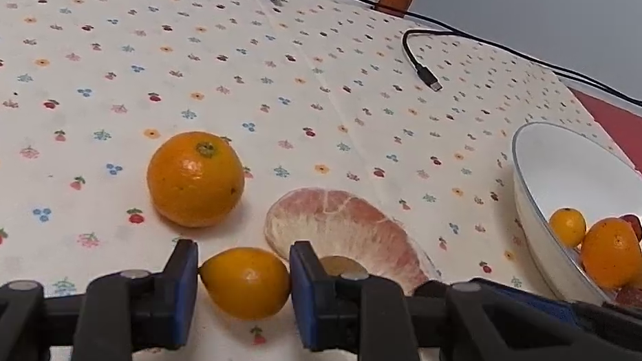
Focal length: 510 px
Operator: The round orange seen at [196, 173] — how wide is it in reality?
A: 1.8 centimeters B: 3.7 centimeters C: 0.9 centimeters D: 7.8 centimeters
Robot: B
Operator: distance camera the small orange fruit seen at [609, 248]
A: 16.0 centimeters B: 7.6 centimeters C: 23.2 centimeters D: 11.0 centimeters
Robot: C
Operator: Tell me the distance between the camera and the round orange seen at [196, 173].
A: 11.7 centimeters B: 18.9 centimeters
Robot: B
